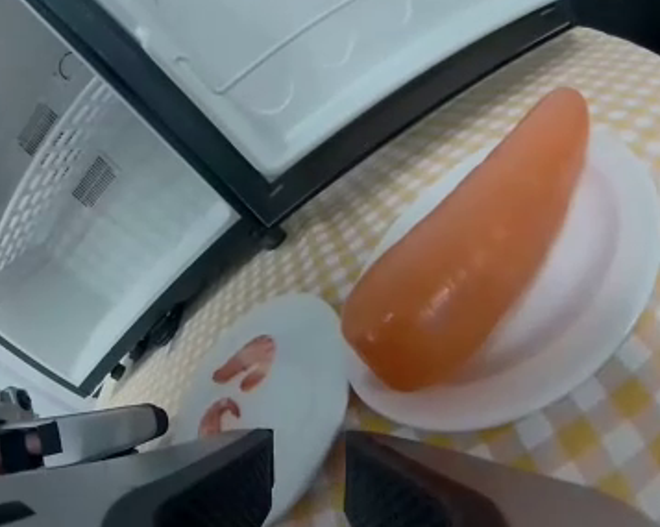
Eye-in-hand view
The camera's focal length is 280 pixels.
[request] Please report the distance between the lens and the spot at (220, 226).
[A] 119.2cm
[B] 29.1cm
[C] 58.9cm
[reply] [B] 29.1cm
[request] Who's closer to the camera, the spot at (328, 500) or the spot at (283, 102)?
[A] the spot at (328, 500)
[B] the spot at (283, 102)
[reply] [A] the spot at (328, 500)
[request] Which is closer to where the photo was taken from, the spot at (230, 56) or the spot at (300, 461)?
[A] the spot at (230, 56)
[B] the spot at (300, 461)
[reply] [B] the spot at (300, 461)
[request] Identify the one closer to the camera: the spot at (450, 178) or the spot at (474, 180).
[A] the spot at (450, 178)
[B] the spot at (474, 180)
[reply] [B] the spot at (474, 180)
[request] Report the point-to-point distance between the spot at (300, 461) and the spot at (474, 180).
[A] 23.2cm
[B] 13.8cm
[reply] [B] 13.8cm
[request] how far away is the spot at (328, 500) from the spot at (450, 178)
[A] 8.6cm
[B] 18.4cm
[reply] [B] 18.4cm
